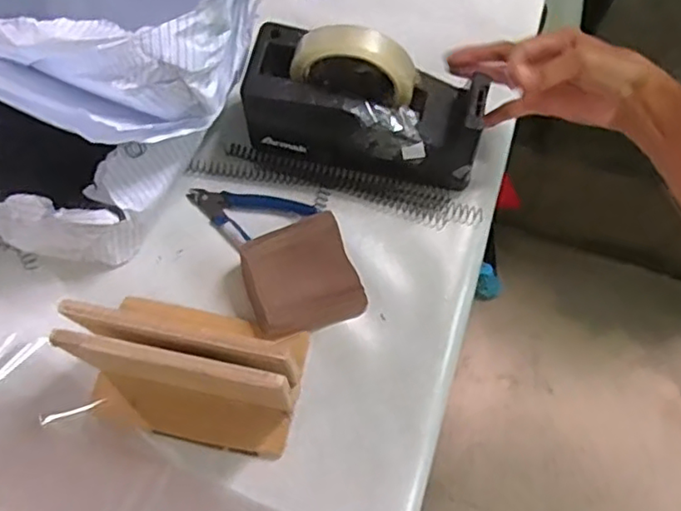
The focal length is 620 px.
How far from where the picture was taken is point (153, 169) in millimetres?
497

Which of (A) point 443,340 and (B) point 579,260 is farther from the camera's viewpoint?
(B) point 579,260

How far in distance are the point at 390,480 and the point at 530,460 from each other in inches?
37.12

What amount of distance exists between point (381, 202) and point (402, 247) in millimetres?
46

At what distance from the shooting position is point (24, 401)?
0.493m

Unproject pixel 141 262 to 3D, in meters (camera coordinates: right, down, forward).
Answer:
(-0.175, 0.006, 0.545)

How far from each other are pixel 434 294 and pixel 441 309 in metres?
0.014

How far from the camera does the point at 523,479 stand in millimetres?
1299

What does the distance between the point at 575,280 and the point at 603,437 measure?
0.347m

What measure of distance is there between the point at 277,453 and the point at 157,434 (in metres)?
0.097

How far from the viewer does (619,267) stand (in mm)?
1400

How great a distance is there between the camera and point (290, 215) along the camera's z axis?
0.551 metres

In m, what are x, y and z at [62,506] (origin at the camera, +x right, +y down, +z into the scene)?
(-0.215, 0.195, 0.480)

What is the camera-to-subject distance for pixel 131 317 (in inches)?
16.14

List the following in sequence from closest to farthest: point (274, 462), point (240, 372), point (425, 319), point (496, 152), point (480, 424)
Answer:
point (240, 372), point (274, 462), point (425, 319), point (496, 152), point (480, 424)

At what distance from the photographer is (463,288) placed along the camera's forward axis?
0.547m

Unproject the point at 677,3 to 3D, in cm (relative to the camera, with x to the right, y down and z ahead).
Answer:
(48.4, -36.2, 89.0)

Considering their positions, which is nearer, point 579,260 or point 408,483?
point 408,483

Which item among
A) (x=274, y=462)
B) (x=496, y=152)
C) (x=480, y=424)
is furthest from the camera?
(x=480, y=424)

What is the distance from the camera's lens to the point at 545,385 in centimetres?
138.4

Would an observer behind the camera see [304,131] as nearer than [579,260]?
Yes

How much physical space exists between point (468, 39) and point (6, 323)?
50.5 centimetres

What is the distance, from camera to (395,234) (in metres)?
0.550
